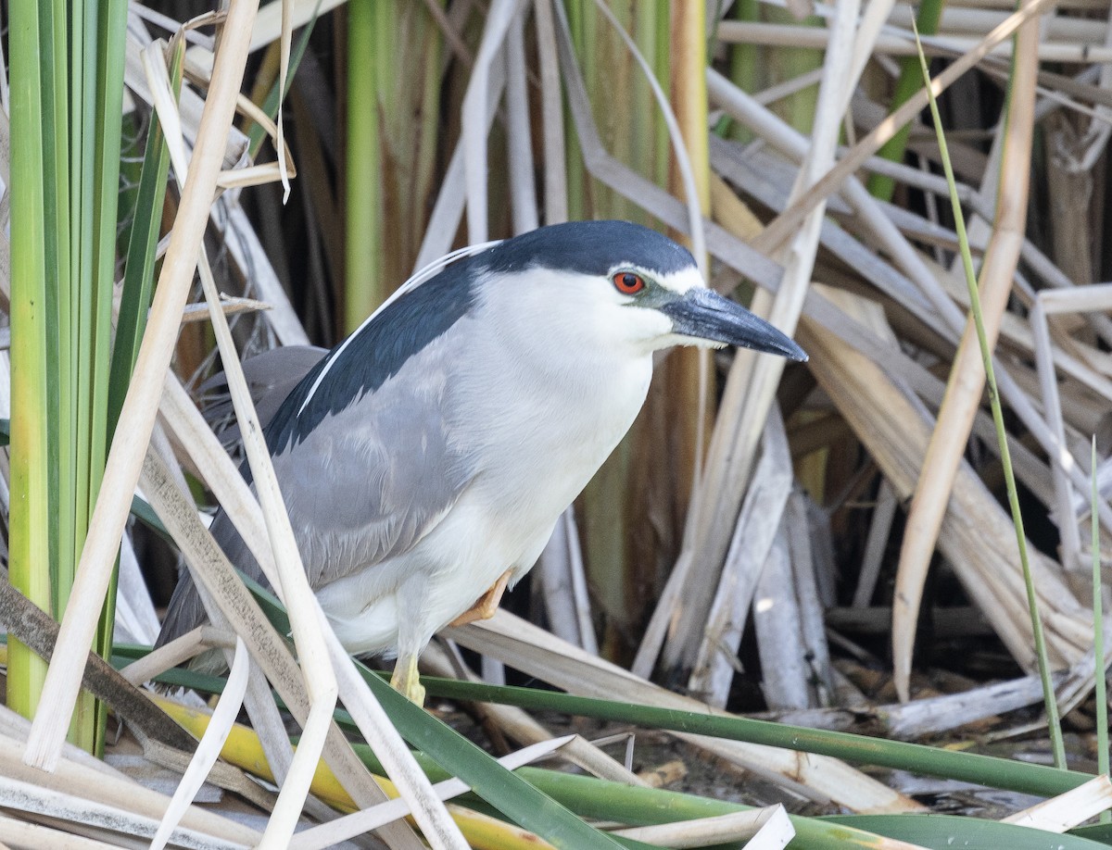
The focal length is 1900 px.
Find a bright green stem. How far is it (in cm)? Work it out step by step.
Position in the image: (999, 427)
Opposite edges: (916, 38), (1060, 766)
Apparent size = √((1060 - 916)² + (766 - 38)²) = 742 px
Physical size ≈ 36.7 cm
Depth = focal length × physical size / apparent size = 1900 × 36.7 / 742 = 94.0 cm
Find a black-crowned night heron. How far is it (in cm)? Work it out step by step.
Position in the image: (474, 426)
Opposite edges: (159, 639), (675, 243)
Apparent size = √((675 - 159)² + (639 - 243)²) = 650 px
Physical size ≈ 36.5 cm
Depth = focal length × physical size / apparent size = 1900 × 36.5 / 650 = 106.7 cm
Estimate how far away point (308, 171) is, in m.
1.438
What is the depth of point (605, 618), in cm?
136.4
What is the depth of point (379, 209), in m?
1.330
